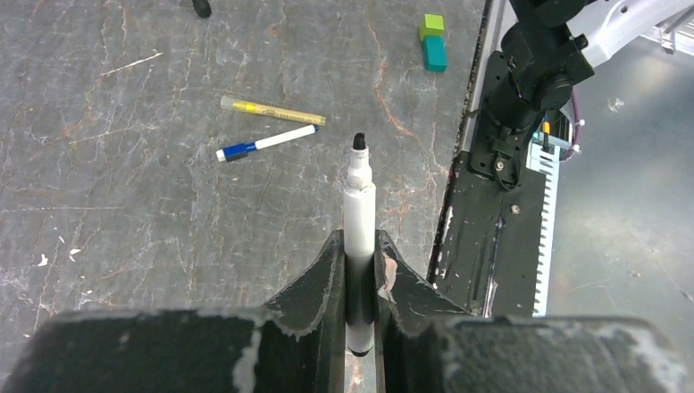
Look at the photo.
In camera coordinates, the point at (528, 171) has a depth of 18.3 inches.
Straight-line distance, the point at (550, 236) to the point at (681, 129): 11.7 inches.
By my estimate, the point at (291, 148) is 17.2 inches from the camera.
The point at (526, 45) sits 14.6 inches from the camera.
